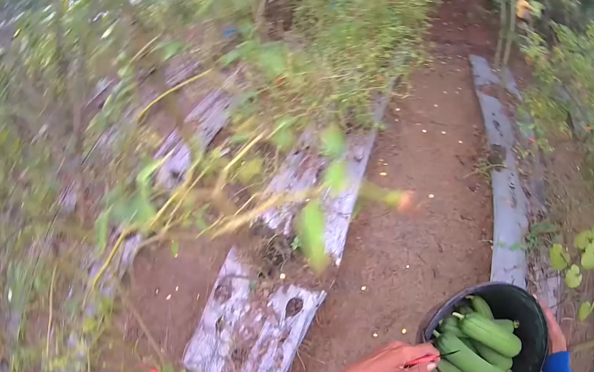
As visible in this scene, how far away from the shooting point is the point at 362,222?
1.596m

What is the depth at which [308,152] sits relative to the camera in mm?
1867

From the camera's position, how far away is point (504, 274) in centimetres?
112.0

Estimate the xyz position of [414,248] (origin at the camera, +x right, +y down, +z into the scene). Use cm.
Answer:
(72.3, 37.6, 150.0)

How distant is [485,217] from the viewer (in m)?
1.452

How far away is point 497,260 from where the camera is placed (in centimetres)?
120.1

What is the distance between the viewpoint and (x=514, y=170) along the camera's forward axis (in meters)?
1.566

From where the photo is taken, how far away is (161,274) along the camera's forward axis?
1.631 m

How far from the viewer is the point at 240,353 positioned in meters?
1.127

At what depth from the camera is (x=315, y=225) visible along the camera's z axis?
1523 millimetres

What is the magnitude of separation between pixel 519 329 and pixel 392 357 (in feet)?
1.338

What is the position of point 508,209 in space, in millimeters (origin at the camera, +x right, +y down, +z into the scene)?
(1383, 123, 1345)

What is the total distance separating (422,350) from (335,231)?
1.138 m

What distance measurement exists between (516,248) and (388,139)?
1.229 metres

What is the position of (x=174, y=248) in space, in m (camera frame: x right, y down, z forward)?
(-0.824, 0.399, 1.626)
